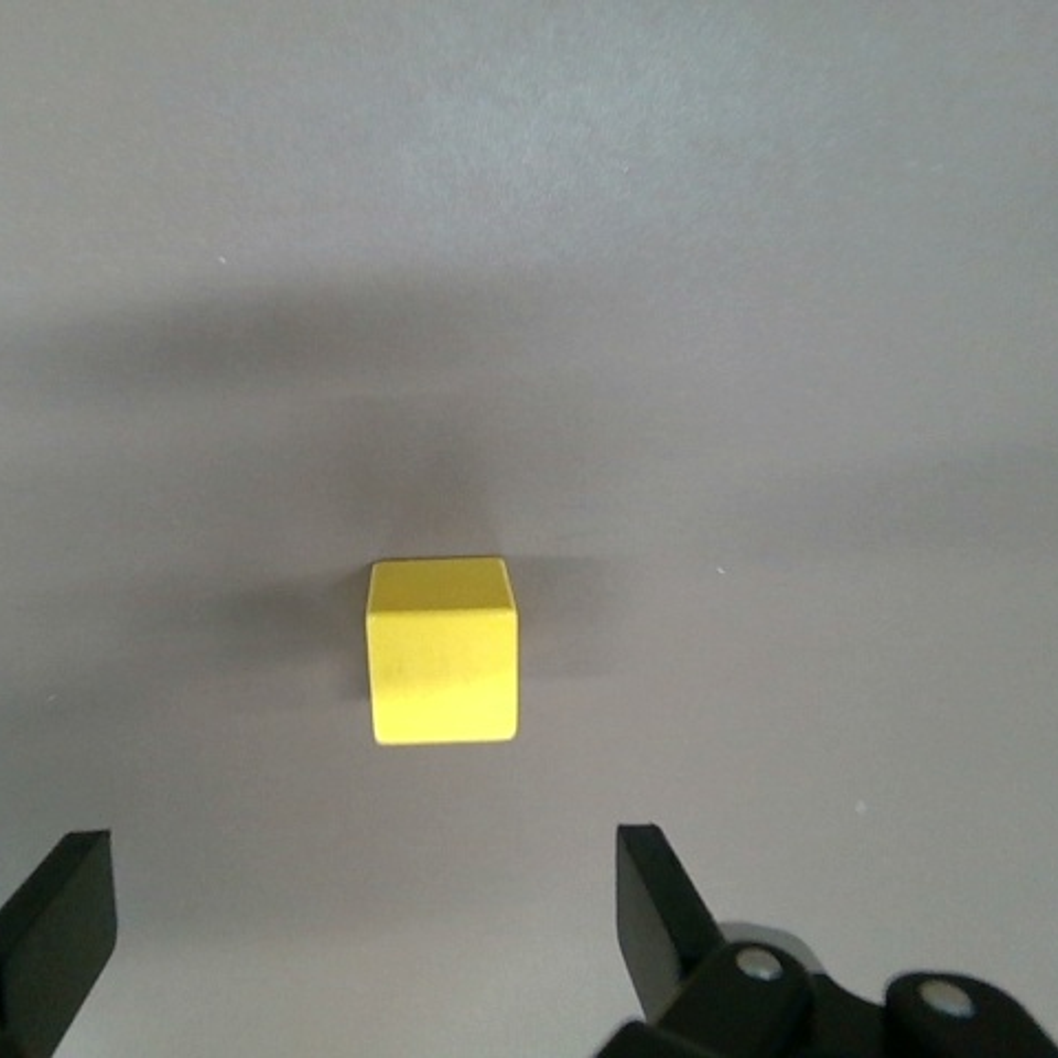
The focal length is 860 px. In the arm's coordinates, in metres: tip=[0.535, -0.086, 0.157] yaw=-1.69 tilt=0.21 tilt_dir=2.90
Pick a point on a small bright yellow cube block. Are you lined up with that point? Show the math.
Small bright yellow cube block: at (444, 655)
Where the gripper would land: (397, 572)
Offset right in the picture ≈ 0.015 m
Offset up in the picture ≈ -0.019 m
Picture right, in the arm's axes = (cos(yaw), sin(yaw)) = (cos(-1.69), sin(-1.69)) = (-0.119, -0.993)
Picture up, in the arm's axes = (-sin(yaw), cos(yaw)) = (0.993, -0.119)
Move = offset right × picture right + offset up × picture up = 0.015 × (-0.119, -0.993) + (-0.019) × (0.993, -0.119) = (-0.021, -0.013) m
New position = tip + move = (0.535, -0.086) + (-0.021, -0.013) = (0.514, -0.099) m
Length of the move = √((-0.021)² + (-0.013)²) = 0.025 m
Lined up (within 0.02 m)? 0.025 ≥ 0.02, so no
